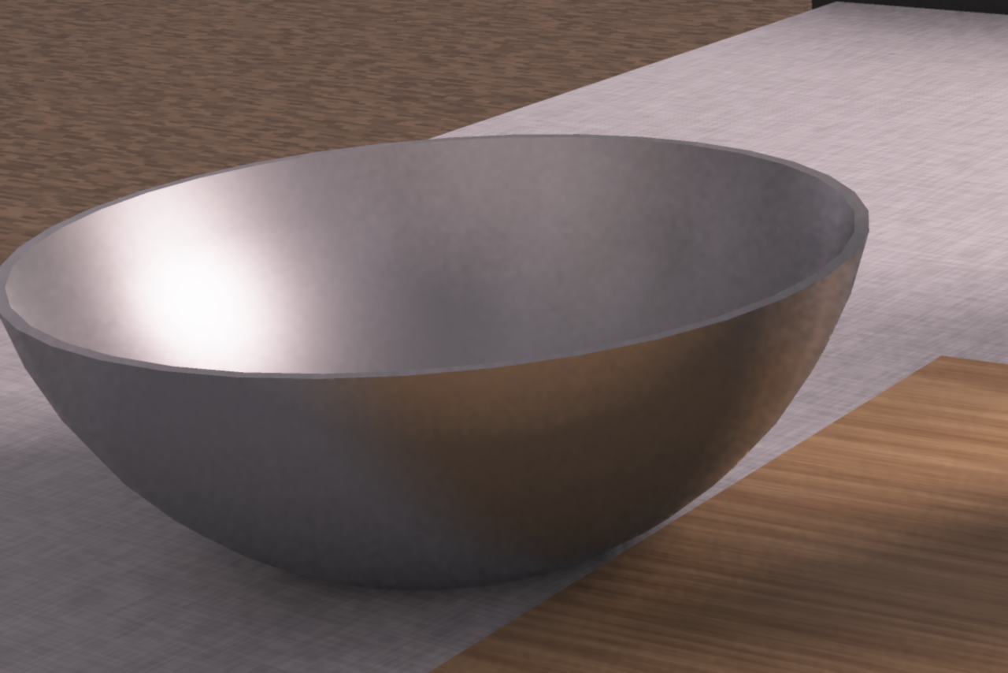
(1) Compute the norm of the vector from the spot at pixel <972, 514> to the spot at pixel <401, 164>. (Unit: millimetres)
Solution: 171 millimeters
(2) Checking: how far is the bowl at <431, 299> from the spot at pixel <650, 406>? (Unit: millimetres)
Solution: 158 millimeters
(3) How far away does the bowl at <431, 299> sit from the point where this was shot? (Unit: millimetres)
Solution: 697 millimeters
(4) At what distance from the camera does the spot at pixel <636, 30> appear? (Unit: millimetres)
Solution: 4664 millimeters
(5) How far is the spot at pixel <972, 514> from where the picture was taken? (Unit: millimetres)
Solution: 614 millimeters
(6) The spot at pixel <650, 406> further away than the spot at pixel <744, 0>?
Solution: no
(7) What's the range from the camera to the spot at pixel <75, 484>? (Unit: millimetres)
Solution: 678 millimeters
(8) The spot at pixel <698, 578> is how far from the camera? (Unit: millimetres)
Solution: 592 millimeters
